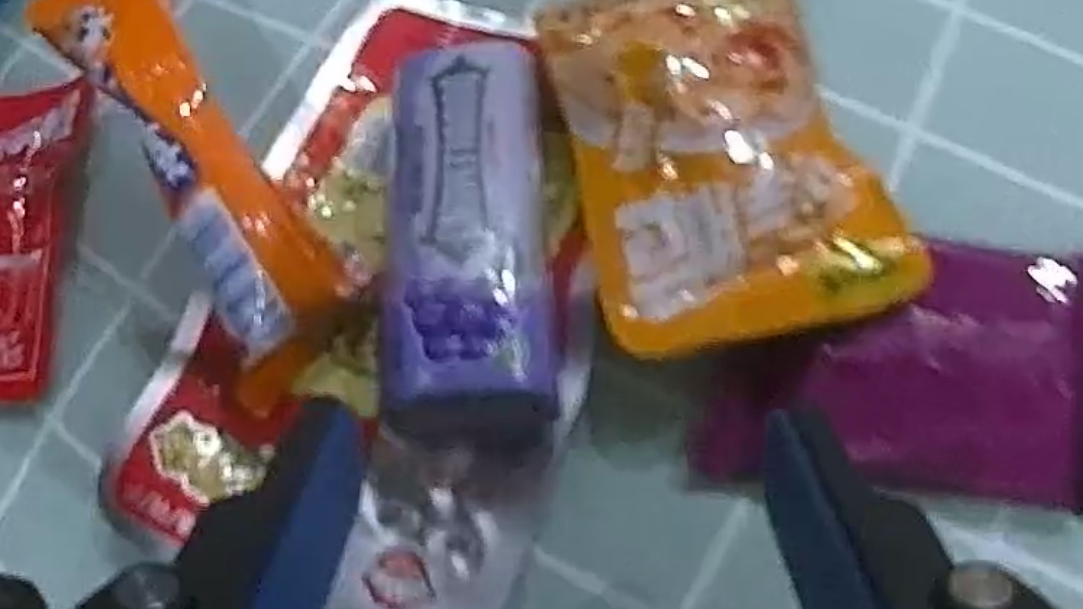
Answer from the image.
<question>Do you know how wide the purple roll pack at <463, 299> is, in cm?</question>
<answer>2.7 centimeters</answer>
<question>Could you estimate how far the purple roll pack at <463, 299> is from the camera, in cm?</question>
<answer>14.4 centimeters</answer>
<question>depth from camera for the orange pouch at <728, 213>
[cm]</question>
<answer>16.0 centimeters</answer>
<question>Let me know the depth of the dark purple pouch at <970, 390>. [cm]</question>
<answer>13.8 centimeters</answer>
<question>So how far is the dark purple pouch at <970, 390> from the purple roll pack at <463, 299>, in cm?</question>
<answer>8.8 centimeters</answer>
